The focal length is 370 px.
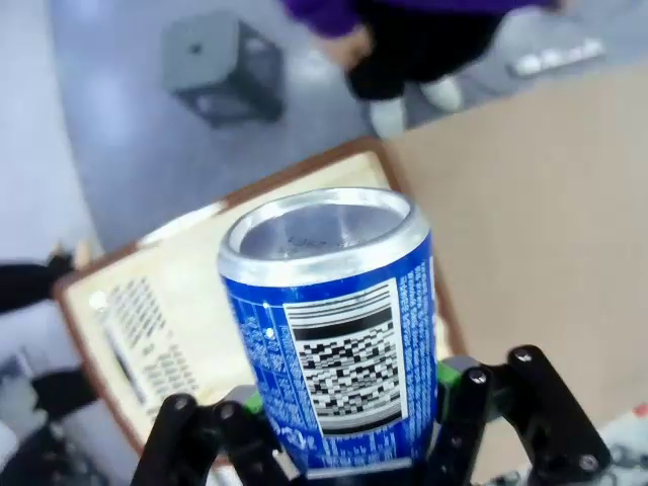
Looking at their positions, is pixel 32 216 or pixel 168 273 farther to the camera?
pixel 32 216

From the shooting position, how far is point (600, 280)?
44.8 centimetres

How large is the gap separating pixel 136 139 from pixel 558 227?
1607 mm

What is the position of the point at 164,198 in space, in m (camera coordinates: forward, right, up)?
(1.469, -0.686, 0.214)

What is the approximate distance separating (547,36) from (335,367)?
173.7 centimetres

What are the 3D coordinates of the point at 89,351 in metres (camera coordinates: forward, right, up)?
(0.342, -0.263, -0.116)

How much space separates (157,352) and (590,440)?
50.8 centimetres

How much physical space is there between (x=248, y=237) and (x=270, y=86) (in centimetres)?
141.0

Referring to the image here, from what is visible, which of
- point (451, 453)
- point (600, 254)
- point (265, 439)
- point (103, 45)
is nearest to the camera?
point (451, 453)

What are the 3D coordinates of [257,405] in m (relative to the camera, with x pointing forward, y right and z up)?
(0.105, -0.021, -0.048)

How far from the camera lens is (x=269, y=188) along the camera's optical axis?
28.7cm

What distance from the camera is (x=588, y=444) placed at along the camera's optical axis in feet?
0.206

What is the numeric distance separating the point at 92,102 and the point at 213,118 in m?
0.710

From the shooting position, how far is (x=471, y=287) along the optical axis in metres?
0.476

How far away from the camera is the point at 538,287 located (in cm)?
46.3

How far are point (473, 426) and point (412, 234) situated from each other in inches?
2.05

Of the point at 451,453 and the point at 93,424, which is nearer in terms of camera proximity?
the point at 451,453

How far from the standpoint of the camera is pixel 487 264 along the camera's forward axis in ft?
1.537

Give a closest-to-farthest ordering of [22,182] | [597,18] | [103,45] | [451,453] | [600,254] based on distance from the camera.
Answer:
1. [451,453]
2. [600,254]
3. [597,18]
4. [103,45]
5. [22,182]

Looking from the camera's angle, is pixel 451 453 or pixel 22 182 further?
pixel 22 182

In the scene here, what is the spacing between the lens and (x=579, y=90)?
0.411 m

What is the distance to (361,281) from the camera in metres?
0.077

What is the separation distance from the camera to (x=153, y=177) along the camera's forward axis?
4.796 ft
